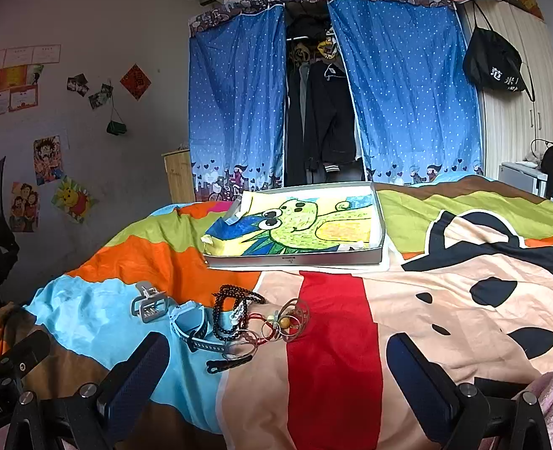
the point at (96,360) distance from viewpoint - 0.241 meters
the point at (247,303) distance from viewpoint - 0.384 meters
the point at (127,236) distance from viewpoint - 0.679 meters
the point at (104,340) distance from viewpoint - 0.284 meters
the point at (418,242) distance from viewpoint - 0.468 meters
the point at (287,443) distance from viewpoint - 0.173 meters
